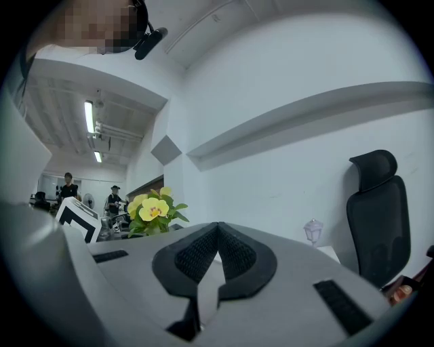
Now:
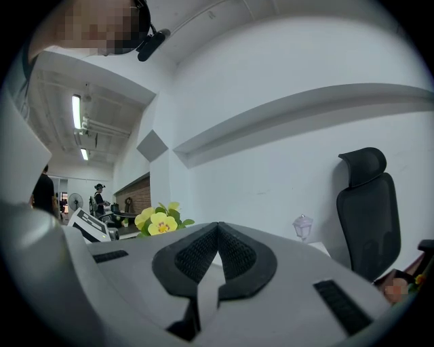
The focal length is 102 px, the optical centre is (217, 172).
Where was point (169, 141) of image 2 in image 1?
[182, 145]
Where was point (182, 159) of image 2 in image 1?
[195, 163]
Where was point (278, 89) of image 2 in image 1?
[288, 93]
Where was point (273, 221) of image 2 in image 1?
[284, 225]
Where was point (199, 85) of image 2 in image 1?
[210, 90]
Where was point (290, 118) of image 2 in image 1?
[301, 122]
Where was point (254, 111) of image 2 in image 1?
[265, 116]
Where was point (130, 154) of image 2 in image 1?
[143, 157]
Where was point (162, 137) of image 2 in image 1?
[175, 141]
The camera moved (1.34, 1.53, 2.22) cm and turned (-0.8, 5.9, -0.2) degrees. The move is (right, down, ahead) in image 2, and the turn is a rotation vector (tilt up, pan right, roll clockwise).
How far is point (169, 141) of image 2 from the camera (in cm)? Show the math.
In image 1: (182, 145)
Lens distortion: too large to triangulate
Depth ~ 79.4 cm
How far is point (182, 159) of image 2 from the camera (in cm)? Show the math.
In image 1: (195, 163)
Lens distortion: small
With the camera's turn undone = (195, 163) rotated by (0.8, -5.9, 0.2) degrees = (184, 161)
Parallax in x = 184 - 182 = 2 px, too small to triangulate
Depth ~ 87.0 cm
